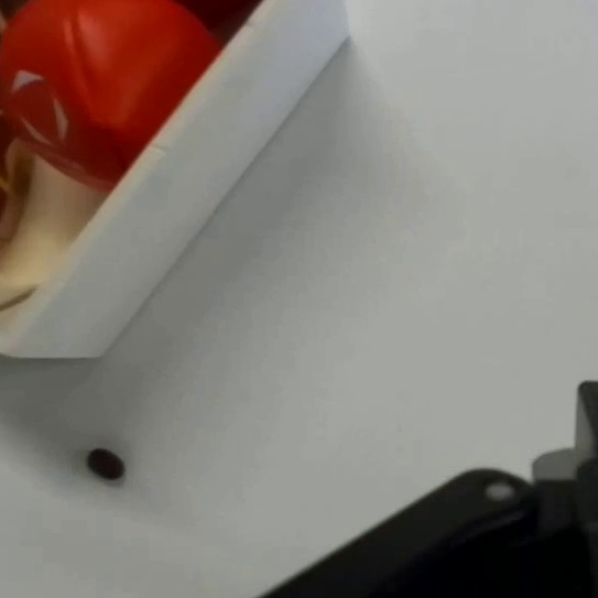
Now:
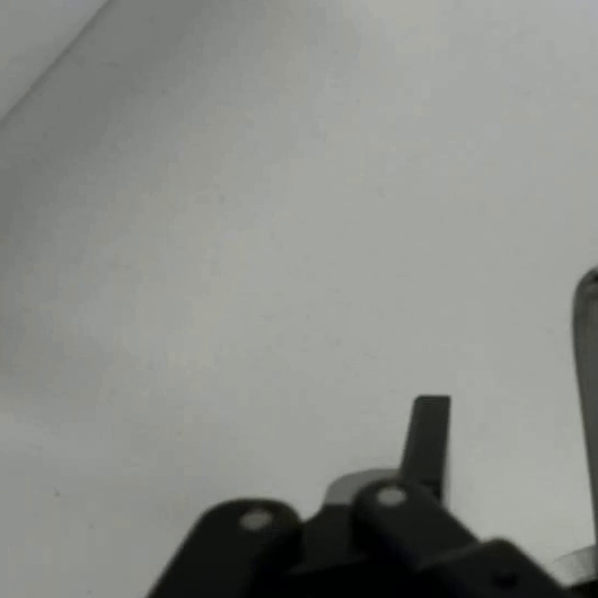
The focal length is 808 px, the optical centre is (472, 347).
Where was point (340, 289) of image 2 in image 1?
[428, 402]
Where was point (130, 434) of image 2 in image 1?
[260, 537]
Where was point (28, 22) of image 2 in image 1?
[174, 217]
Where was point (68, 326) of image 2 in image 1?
[209, 449]
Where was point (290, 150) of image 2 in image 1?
[380, 289]
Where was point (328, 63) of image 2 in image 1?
[408, 215]
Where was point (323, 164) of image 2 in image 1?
[408, 299]
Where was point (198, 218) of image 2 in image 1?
[308, 352]
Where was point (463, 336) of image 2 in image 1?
[537, 436]
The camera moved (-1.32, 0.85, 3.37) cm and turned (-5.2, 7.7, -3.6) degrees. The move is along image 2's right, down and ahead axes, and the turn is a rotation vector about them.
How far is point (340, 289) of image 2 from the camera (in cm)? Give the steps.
Same point in image 1: (428, 402)
Lens distortion: small
Corrected for the turn = (428, 402) rotated by (5.2, -7.7, 3.6) degrees = (317, 322)
Parallax in y = 322 - 289 = 33 px
Pixels from centre = 322 - 347 = -25 px
Depth = (focal length × move down - pixels from centre × move ahead) / parallax = (808 × 0.85 - (-25) × 3.37) / 33 = (686.8 - (-84.25)) / 33 = 771.05 / 33 = 23.4 cm
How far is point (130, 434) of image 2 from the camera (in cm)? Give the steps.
Same point in image 1: (260, 537)
Lens distortion: small
Corrected for the turn = (260, 537) rotated by (5.2, -7.7, 3.6) degrees = (134, 450)
Parallax in y = 450 - 434 = 16 px
Pixels from centre = 450 - 347 = 103 px
Depth = (focal length × move down - pixels from centre × move ahead) / parallax = (808 × 0.85 - 103 × 3.37) / 16 = (686.8 - 347.11) / 16 = 339.69 / 16 = 21.2 cm
